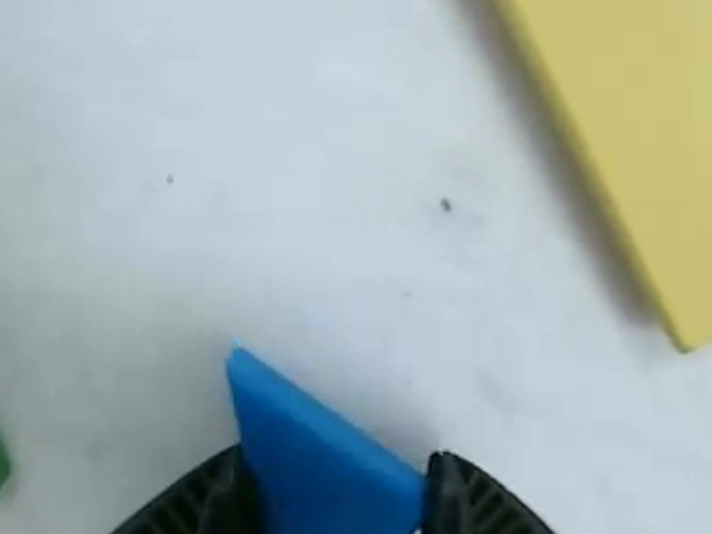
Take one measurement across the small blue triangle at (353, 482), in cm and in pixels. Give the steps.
Physical size ≈ 2.3 cm
Opposite edges: (260, 502), (415, 469)
Size in the image = √((415 − 260)² + (502 − 469)²) = 158 px
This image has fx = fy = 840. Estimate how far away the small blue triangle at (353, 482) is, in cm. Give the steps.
Distance from the camera = focal length × physical size ÷ size in the image = 840 × 2.3 ÷ 158 = 12.2 cm
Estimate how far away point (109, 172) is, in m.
0.108
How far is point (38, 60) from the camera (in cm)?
10.2
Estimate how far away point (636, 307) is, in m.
0.112
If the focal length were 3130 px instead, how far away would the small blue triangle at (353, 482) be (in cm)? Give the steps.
Distance from the camera = focal length × physical size ÷ size in the image = 3130 × 2.3 ÷ 158 = 45.6 cm
